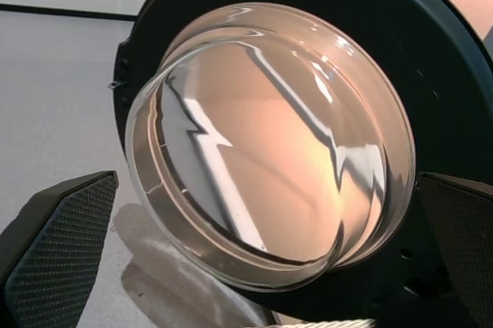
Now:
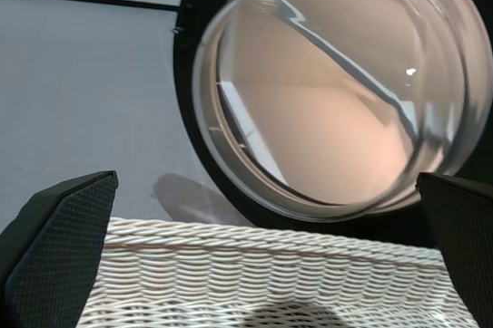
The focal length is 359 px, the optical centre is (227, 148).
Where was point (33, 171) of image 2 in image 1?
out of view
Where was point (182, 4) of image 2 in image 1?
[119, 56]
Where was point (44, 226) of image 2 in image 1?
on the gripper
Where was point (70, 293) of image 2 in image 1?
on the gripper
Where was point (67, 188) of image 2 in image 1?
on the gripper
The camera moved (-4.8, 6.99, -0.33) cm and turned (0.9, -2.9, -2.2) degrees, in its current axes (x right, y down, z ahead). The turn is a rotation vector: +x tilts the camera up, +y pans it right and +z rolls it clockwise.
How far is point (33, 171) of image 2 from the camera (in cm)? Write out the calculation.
In image 1: out of view, so can't triangulate
Estimated depth ≈ 72.2 cm
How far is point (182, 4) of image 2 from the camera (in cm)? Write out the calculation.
In image 1: (119, 56)
Lens distortion: small
Without the rotation = (119, 56) rotated by (-0.9, 2.9, 2.2) degrees = (142, 60)
Parallax in y = 60 - 4 = 56 px
Pixels from centre = 60 - 148 = -88 px
Depth = (focal length × move down - pixels from centre × move ahead) / parallax = (359 × 6.99 - (-88) × (-0.33)) / 56 = (2509.41 - 29.04) / 56 = 2480.37 / 56 = 44.3 cm
